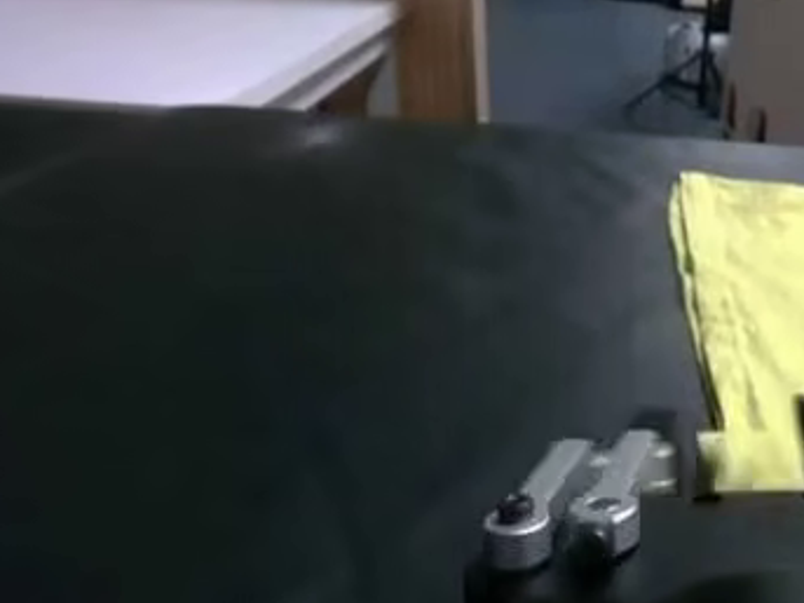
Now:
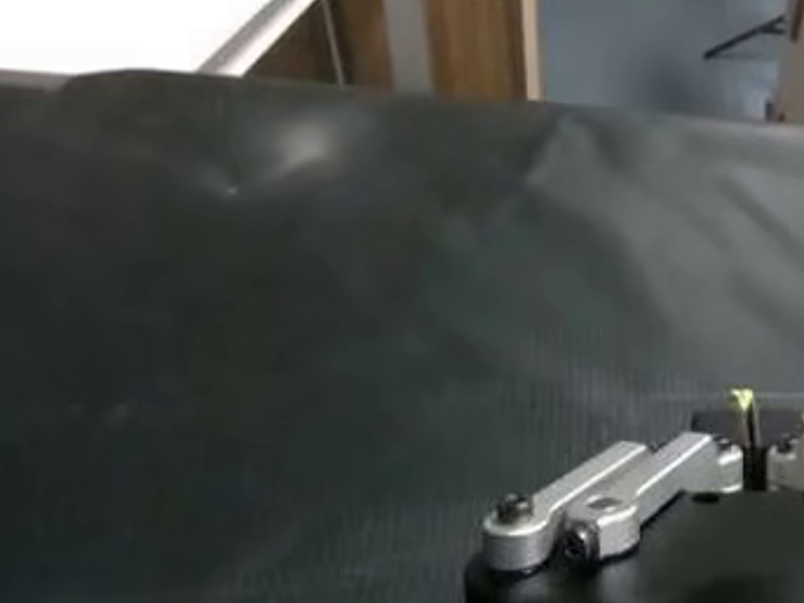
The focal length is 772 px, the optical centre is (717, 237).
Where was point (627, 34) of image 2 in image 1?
hidden
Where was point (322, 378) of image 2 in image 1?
[327, 218]
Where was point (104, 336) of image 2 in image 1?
[209, 201]
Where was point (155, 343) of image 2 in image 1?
[236, 205]
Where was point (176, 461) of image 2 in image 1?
[251, 240]
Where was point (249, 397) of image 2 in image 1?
[288, 223]
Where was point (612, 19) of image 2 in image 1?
hidden
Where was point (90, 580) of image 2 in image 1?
[213, 270]
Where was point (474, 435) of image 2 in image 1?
[408, 237]
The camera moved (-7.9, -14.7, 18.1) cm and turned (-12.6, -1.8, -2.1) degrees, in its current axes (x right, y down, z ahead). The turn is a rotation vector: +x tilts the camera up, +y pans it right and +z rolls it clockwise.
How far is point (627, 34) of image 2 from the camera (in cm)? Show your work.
Match in image 1: hidden, so can't triangulate
Estimated depth ≈ 236.5 cm
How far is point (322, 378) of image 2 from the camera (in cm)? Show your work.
Match in image 1: (327, 218)
Lens distortion: small
Corrected for the turn = (327, 218) rotated by (12.6, 1.8, 2.1) degrees = (349, 32)
Shift in y = 32 - 378 = -346 px
Pixels from centre = 32 - 237 = -205 px
Depth = (focal length * move down - pixels from centre * move ahead) / shift = (772 * (-14.7) - (-205) * 18.1) / (-346) = (-11348.4 - (-3710.5)) / (-346) = -7637.9 / (-346) = 22.1 cm
